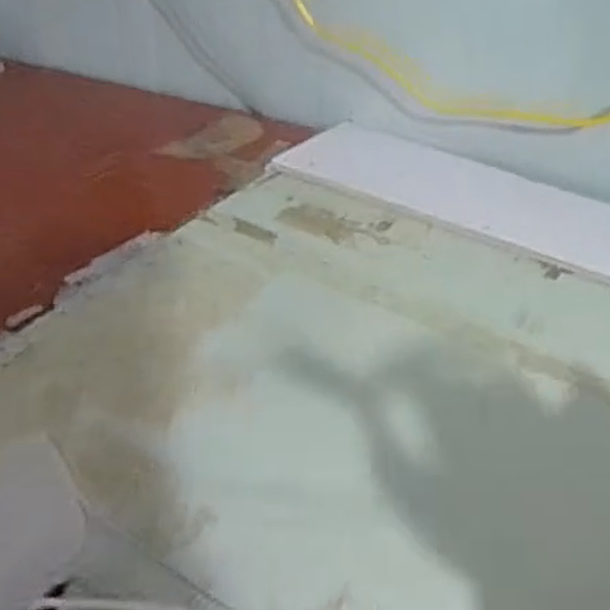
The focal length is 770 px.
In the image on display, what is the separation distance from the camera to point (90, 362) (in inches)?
25.03

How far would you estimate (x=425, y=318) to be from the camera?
0.659 meters

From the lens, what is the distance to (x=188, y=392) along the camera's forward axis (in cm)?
59.7

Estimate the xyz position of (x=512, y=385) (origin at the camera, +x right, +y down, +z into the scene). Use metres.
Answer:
(0.165, 0.063, 0.611)

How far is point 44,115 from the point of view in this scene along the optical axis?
1.009 m

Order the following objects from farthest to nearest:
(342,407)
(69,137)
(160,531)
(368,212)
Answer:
(69,137), (368,212), (342,407), (160,531)

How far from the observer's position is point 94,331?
67.0 cm

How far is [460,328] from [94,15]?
2.541 feet

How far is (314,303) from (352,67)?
1.253 feet

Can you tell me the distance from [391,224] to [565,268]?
0.180 meters

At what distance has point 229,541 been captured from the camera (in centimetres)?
50.8

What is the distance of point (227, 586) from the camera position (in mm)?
485

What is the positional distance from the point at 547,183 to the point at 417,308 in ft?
0.939

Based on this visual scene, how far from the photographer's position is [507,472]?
55.0 cm

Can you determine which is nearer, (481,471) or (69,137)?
(481,471)

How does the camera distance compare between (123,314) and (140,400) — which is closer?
(140,400)

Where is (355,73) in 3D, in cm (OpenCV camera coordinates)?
(6.2, -28.5, 91.9)

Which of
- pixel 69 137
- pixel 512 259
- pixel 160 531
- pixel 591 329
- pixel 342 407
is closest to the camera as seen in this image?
pixel 160 531

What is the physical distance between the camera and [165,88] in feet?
3.635

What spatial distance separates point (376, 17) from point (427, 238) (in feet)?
1.003

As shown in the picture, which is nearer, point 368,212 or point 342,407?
point 342,407

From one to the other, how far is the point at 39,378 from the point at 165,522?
0.572 feet

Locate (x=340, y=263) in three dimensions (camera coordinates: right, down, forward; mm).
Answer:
(34, -40, 728)
